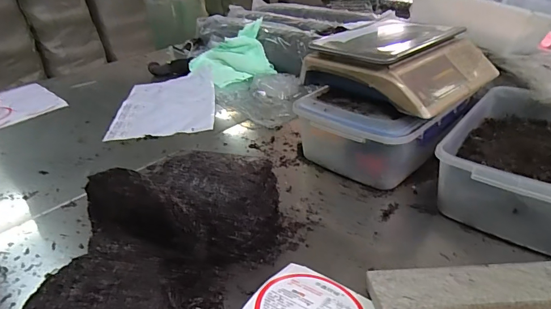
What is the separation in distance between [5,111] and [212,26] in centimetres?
88.4

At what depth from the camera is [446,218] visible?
761 mm

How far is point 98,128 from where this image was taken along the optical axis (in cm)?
118.0

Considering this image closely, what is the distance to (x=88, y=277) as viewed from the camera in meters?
0.564

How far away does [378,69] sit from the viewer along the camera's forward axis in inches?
30.70

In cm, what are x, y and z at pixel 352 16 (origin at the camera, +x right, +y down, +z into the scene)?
(34.5, -62.1, 170.9)

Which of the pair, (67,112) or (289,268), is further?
(67,112)

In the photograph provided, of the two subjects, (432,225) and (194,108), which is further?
(194,108)

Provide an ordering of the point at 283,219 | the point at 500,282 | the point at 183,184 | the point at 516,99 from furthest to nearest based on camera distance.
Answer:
the point at 516,99, the point at 283,219, the point at 183,184, the point at 500,282

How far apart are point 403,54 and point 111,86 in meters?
1.129

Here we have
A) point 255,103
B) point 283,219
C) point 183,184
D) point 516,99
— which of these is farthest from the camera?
point 255,103

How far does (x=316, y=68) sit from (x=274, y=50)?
60.9 centimetres

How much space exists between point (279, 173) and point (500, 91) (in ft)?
1.952

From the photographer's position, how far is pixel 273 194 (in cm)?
73.3

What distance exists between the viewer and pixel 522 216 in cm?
65.2

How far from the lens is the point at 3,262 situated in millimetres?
707

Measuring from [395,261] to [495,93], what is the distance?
0.548 meters

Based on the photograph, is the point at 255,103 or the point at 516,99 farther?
the point at 255,103

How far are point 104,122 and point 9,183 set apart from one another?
34.1cm

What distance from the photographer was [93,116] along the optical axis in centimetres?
125.0

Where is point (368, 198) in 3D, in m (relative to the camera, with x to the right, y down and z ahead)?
(0.201, 0.095, 0.825)

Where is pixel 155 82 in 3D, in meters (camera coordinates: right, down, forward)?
(-0.471, -0.280, 1.486)

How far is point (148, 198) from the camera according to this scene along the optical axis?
0.595m
